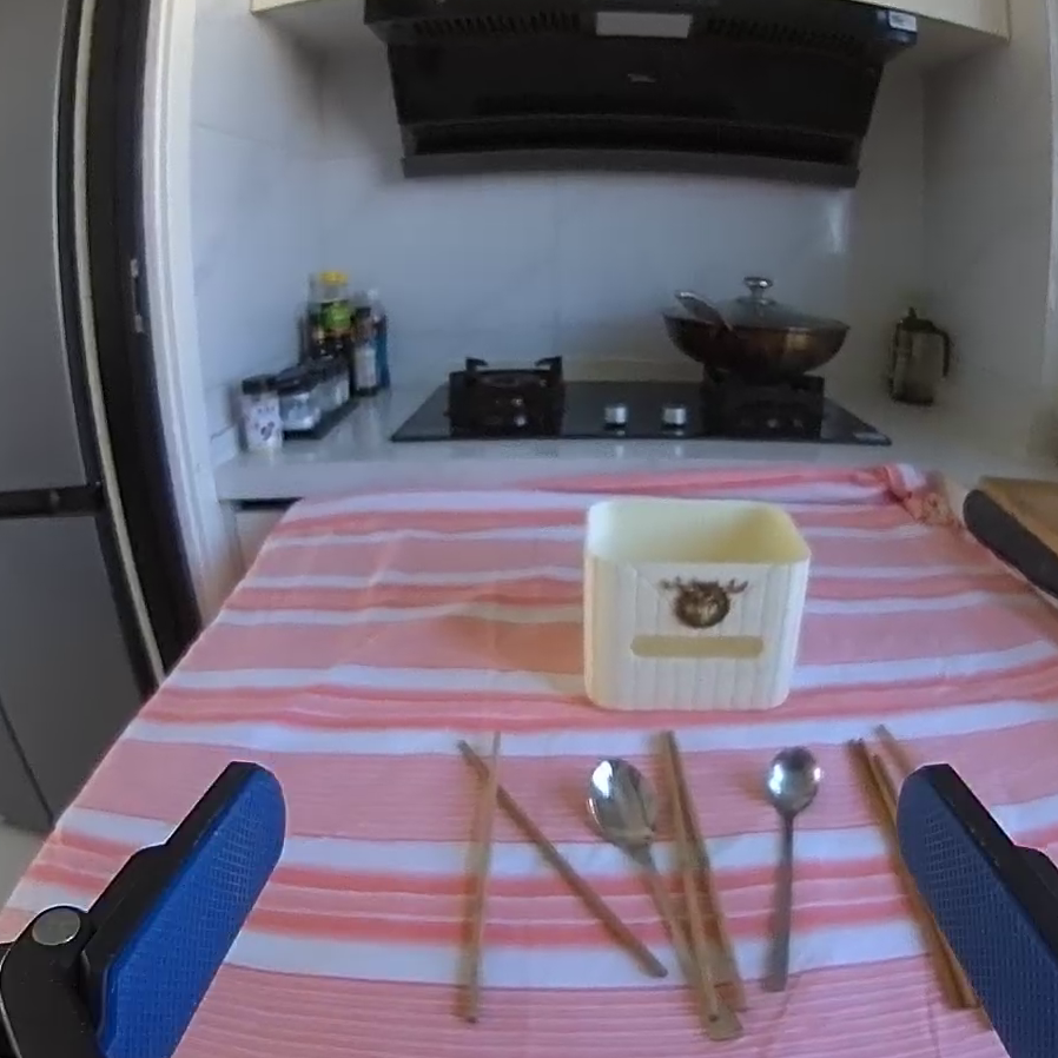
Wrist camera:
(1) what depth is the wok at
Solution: 1.038 m
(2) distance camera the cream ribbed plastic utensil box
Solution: 0.488 m
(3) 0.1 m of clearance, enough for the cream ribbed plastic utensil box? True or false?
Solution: false
